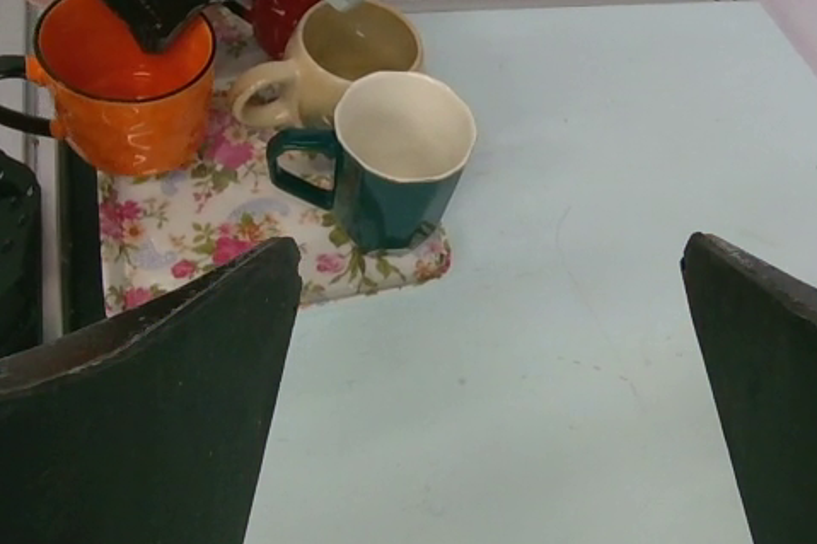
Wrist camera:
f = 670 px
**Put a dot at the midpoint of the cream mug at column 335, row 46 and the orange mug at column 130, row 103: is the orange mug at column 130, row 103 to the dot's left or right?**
Left.

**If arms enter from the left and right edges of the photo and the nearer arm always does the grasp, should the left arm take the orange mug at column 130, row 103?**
Yes.

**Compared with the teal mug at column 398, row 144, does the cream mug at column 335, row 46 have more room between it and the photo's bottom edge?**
Yes.

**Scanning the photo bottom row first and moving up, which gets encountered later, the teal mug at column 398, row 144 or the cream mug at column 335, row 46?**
The cream mug.

